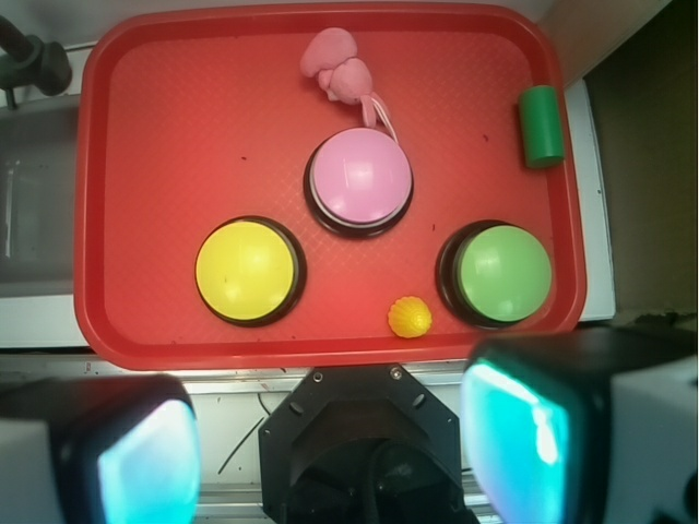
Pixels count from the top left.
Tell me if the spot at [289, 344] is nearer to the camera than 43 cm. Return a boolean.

true

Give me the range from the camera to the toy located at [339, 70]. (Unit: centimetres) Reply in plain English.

Seen from the camera, the toy located at [339, 70] lies at a depth of 26.6 cm.

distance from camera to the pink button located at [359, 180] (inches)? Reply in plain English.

From where the picture was taken, the pink button located at [359, 180] is about 10.4 in away.

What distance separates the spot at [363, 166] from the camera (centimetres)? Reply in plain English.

The spot at [363, 166] appears at a camera distance of 26.5 cm.

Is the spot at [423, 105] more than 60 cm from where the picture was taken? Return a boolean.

false

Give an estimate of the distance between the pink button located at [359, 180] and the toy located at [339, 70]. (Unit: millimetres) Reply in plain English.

Measured point to point, the pink button located at [359, 180] and the toy located at [339, 70] are 86 mm apart.

